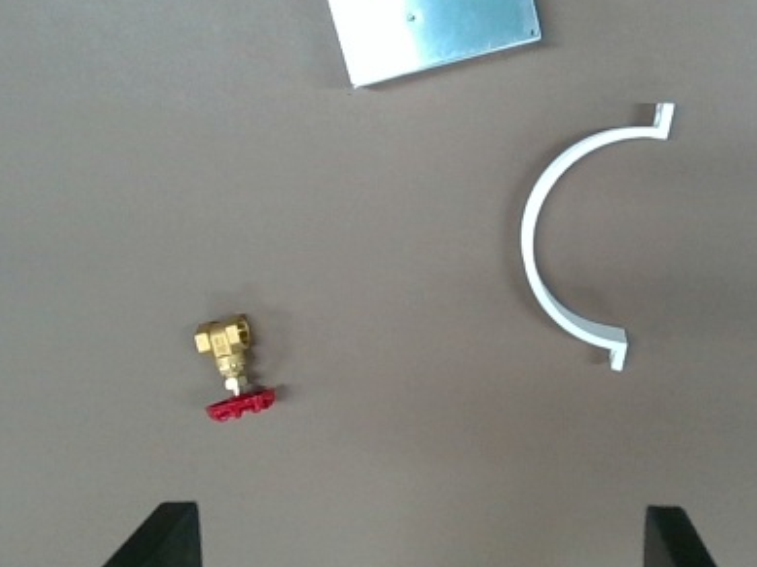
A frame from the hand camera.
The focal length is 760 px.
Q1. If the gripper's lateral error is its position minus the brass fitting's, with leftward positive in the camera view, is that error positive or negative?
A1. Negative.

Q2. Suppose the brass fitting gets bumped rightward in the photo. Does that move it toward the centre?
A2. Yes.

